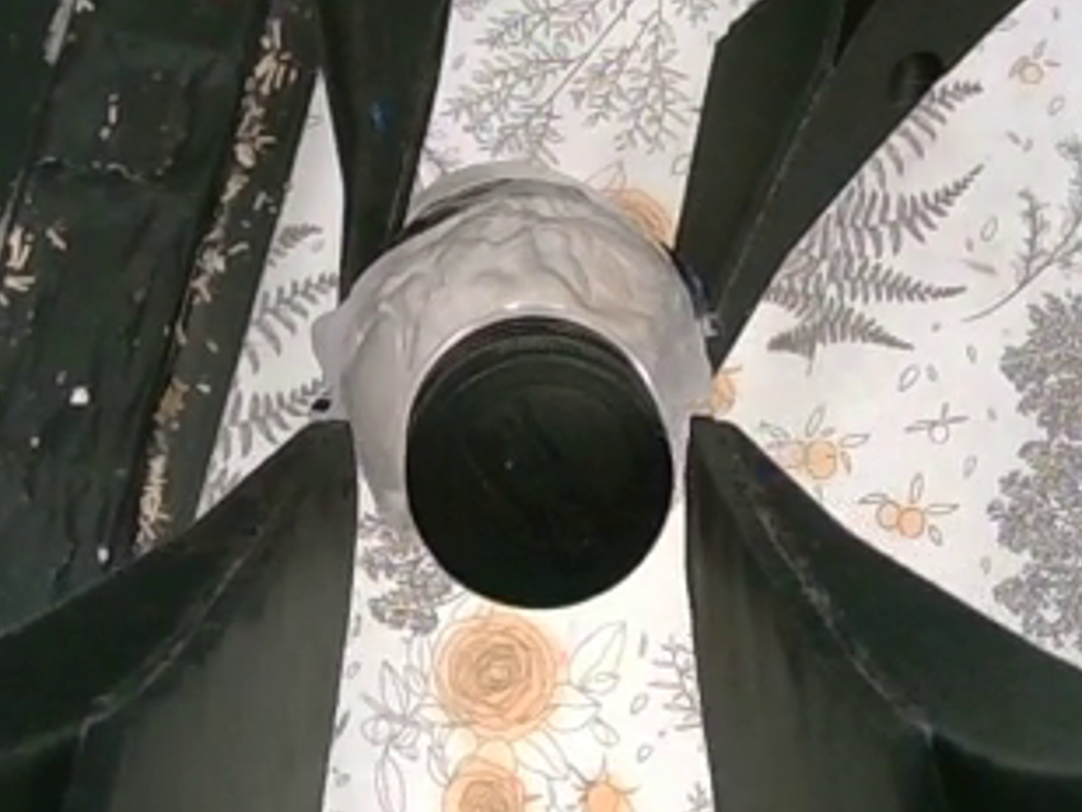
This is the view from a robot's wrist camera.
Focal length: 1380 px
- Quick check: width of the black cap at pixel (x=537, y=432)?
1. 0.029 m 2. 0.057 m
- 1
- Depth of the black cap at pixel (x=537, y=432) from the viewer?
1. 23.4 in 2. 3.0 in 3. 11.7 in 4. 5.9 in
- 4
